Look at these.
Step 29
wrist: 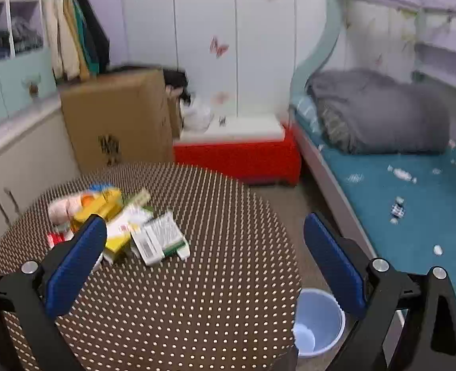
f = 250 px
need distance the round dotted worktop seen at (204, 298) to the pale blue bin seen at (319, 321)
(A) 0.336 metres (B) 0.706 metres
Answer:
B
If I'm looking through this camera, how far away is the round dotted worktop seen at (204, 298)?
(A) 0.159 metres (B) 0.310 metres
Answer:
B
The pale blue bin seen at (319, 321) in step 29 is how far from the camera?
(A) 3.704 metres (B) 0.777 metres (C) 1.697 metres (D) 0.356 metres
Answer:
B
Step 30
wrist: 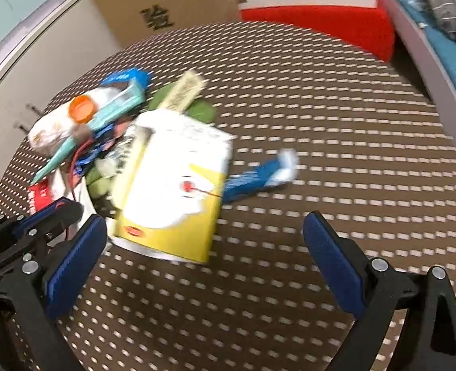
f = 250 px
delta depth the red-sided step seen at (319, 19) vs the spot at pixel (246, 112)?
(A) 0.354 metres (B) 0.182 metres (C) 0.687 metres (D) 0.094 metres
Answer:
C
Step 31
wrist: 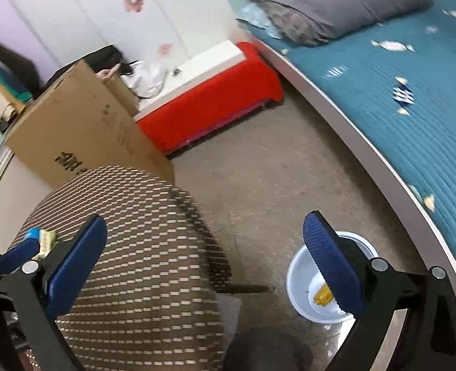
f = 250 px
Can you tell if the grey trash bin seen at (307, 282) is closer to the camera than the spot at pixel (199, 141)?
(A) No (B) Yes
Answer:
B
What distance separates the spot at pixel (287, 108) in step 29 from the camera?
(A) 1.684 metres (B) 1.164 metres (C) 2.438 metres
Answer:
A
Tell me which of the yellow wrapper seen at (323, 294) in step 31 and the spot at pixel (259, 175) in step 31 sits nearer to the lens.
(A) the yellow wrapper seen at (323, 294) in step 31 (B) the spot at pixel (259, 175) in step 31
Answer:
A
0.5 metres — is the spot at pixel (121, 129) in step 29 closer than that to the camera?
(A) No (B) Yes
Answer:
A
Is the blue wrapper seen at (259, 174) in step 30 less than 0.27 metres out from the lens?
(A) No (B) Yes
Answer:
B
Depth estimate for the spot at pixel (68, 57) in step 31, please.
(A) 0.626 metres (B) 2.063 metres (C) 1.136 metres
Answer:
C
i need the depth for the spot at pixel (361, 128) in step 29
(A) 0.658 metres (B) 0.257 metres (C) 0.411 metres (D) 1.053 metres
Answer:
D
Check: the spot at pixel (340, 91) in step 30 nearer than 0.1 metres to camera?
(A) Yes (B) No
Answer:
B
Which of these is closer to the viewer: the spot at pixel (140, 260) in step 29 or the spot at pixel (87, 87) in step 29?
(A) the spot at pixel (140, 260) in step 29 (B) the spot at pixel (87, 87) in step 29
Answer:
A
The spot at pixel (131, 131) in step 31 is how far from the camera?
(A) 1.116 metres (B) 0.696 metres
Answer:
A
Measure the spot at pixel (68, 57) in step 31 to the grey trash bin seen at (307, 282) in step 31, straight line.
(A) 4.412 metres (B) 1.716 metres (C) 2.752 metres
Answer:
B
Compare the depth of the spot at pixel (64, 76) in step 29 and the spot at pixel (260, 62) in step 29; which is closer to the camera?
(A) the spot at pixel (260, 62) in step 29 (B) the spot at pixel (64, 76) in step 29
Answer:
B
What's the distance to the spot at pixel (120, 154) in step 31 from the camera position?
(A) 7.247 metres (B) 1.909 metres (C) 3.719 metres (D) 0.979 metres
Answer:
D
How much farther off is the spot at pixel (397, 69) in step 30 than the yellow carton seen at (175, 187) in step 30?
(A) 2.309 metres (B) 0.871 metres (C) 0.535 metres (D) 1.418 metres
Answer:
B
